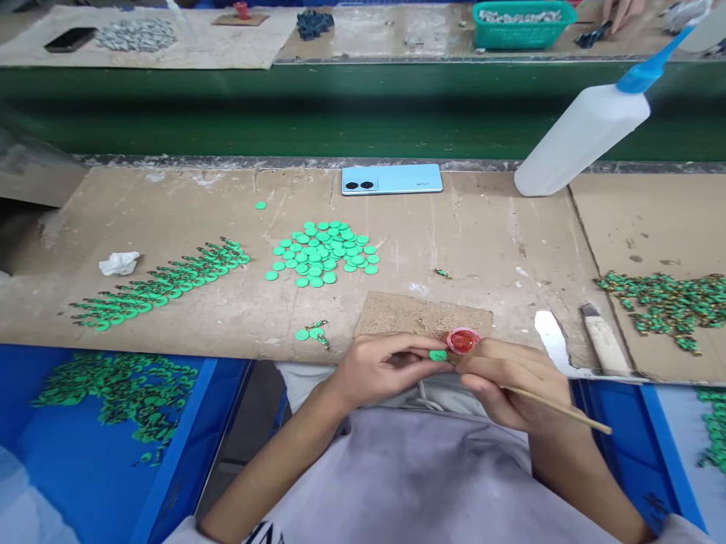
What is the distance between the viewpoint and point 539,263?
32.6 cm

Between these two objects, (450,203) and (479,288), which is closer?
(479,288)

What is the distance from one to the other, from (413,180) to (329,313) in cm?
30.1

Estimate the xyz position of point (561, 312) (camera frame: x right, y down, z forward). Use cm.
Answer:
(25.3, 6.8, 29.8)

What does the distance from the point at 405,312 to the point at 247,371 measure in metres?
0.41

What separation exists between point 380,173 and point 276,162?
7.41 inches

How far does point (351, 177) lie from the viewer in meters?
0.39

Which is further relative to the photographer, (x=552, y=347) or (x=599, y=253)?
(x=599, y=253)

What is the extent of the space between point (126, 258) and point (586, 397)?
852mm

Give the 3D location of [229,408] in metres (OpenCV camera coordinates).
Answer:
(-0.256, 0.347, 0.470)

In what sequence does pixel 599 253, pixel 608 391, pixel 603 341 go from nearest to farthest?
pixel 603 341
pixel 599 253
pixel 608 391

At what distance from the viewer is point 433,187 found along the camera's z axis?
38.0 cm

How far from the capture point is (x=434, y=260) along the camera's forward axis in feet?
1.11

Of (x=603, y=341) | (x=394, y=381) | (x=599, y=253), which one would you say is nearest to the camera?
(x=394, y=381)

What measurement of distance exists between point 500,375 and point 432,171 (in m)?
0.39

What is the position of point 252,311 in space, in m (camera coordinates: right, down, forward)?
(-0.148, 0.070, 0.326)

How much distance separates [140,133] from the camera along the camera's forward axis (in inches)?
18.13

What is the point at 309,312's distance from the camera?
319 mm

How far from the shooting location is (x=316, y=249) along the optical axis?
35.1 centimetres

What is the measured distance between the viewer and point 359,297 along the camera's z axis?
323mm

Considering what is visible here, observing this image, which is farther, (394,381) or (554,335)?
(554,335)

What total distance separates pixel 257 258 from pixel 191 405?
0.33 meters

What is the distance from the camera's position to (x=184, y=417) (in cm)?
37.9
